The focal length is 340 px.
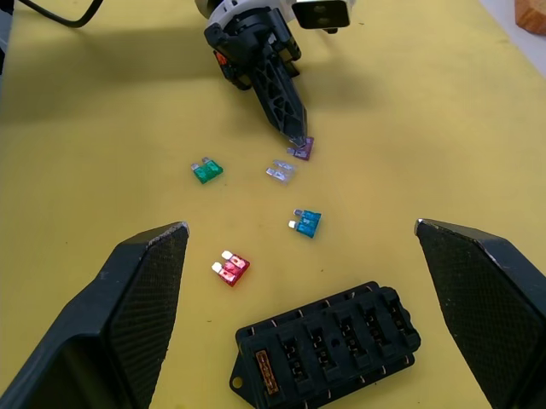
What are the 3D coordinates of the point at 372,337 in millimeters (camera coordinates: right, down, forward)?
(54, 73, 180)

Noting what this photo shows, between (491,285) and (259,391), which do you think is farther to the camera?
(259,391)

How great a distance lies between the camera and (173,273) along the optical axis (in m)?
0.089

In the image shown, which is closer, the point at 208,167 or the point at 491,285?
the point at 491,285

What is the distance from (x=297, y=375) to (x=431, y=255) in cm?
10.8

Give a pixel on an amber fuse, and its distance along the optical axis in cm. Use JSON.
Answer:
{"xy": [266, 372], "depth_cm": 16.4}

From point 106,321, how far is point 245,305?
0.503 feet

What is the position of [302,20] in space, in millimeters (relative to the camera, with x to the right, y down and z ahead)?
(24, -151, 269)

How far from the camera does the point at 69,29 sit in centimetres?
29.7

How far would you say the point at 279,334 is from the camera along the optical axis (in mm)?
174

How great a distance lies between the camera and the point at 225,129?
267 mm

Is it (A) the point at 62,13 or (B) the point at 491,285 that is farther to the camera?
(A) the point at 62,13

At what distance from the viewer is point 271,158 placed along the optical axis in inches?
10.19

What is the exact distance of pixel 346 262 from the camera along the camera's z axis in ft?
0.744

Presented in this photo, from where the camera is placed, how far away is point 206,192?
0.237m

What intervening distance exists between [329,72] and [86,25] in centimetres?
23.2

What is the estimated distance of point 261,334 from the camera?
17.6 cm

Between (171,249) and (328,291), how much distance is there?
0.149 meters
